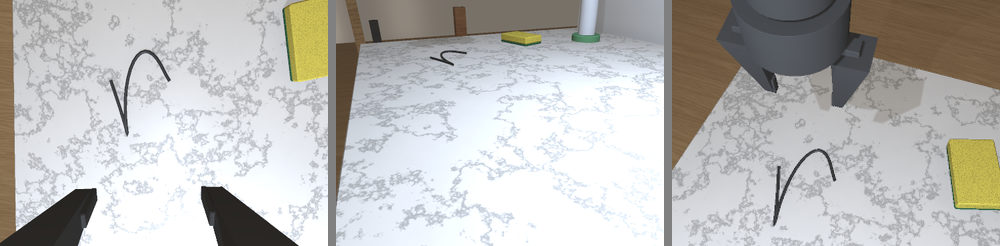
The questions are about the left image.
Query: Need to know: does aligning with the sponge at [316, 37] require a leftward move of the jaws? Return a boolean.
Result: false
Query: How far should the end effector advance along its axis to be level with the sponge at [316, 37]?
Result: About 26.1 cm, forward only.
